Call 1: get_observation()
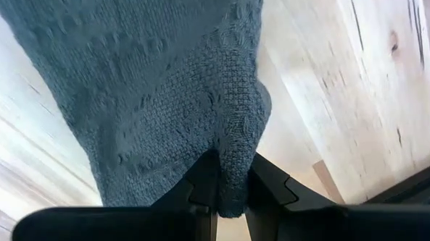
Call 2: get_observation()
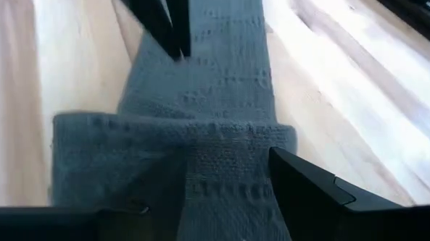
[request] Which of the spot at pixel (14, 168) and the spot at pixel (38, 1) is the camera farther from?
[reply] I think the spot at pixel (38, 1).
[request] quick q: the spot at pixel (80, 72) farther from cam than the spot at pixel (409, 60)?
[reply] no
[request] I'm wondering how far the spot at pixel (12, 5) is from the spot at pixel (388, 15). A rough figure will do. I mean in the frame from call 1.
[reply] It comes to 7 inches.
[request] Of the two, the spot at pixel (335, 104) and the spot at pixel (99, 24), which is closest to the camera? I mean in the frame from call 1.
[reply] The spot at pixel (99, 24) is closer to the camera.
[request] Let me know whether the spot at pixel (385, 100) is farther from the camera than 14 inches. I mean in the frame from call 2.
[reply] no
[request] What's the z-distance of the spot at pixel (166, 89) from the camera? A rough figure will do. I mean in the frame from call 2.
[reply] 7 inches or so.
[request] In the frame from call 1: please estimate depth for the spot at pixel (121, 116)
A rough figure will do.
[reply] 5 inches or so.
